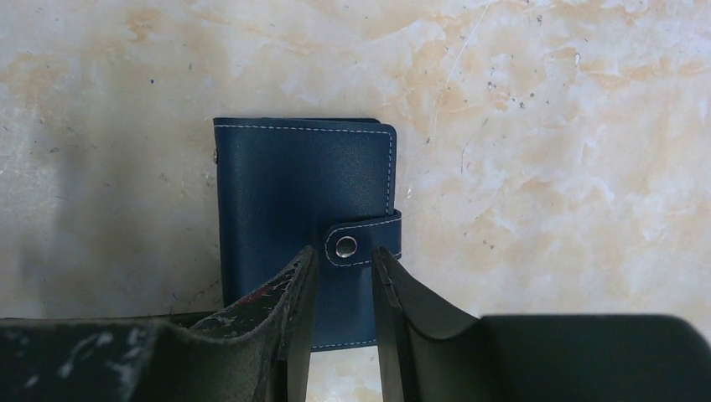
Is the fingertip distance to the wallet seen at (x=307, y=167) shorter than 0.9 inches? no
